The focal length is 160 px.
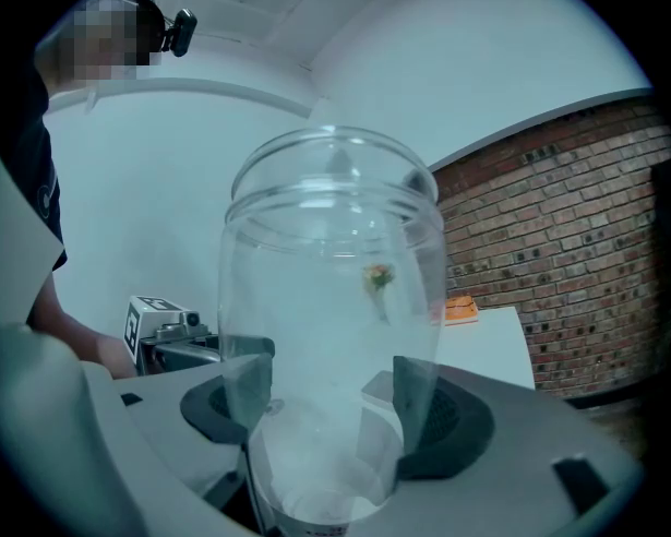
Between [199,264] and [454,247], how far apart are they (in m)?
1.059

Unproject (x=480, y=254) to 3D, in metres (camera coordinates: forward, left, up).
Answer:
(0.632, -0.685, 0.066)

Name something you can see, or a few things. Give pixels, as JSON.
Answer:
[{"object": "cup", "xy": [333, 318]}]

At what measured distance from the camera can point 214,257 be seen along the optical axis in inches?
17.47

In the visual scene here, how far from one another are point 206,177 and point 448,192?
1.058 m

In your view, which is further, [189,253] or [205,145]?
[205,145]

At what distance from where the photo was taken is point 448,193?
0.690 m

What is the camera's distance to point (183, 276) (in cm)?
37.9

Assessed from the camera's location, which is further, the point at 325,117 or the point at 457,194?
the point at 325,117

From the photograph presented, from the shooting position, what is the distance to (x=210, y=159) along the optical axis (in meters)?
0.472

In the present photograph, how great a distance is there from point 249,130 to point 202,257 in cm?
64.6

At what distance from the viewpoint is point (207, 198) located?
17.93 inches

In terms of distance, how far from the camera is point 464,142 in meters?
0.482

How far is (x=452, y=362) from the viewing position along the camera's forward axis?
31.6cm

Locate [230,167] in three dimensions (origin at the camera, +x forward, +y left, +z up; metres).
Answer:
(0.519, 0.408, 0.398)

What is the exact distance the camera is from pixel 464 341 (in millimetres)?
381

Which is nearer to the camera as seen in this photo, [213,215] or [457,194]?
[213,215]

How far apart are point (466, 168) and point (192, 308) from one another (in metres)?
1.217
